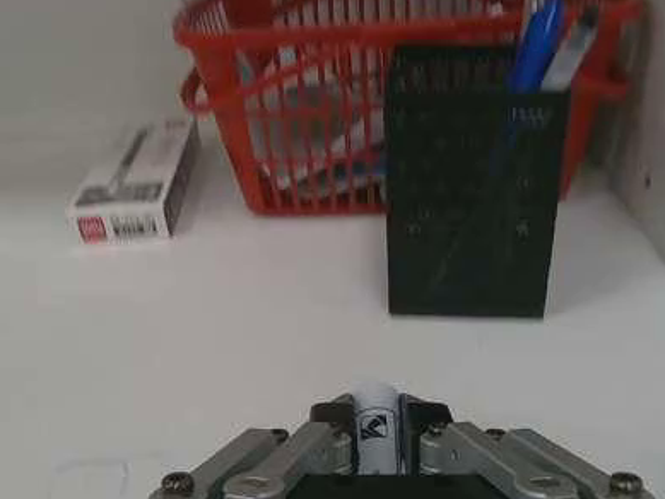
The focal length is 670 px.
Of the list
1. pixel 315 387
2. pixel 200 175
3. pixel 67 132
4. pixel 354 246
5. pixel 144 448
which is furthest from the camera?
pixel 67 132

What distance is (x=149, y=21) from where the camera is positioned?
19.91 inches

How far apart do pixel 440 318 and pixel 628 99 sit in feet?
0.600

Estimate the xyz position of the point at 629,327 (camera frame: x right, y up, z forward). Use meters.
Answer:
(0.134, -0.035, 0.297)

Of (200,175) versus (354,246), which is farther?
(200,175)

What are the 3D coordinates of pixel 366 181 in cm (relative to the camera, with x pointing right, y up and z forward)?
(2.0, 3.8, 38.2)

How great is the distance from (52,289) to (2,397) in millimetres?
84

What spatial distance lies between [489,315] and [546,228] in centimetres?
5.0

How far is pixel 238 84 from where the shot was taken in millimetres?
350

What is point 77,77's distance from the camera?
530 mm

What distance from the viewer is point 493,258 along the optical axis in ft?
0.960

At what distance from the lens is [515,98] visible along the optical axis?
10.00 inches

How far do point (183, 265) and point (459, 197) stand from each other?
165 mm

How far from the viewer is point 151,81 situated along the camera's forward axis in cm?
52.9

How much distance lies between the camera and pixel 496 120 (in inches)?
10.24

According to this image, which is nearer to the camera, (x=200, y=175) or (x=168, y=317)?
(x=168, y=317)

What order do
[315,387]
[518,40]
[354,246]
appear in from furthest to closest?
[354,246], [518,40], [315,387]

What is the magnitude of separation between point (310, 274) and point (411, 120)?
117mm

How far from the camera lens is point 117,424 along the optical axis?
0.883 feet

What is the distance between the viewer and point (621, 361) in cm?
27.8

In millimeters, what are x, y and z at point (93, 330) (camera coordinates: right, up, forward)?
(-116, -40, 324)

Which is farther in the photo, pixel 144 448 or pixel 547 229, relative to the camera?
pixel 547 229

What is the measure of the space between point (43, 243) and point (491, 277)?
10.51 inches
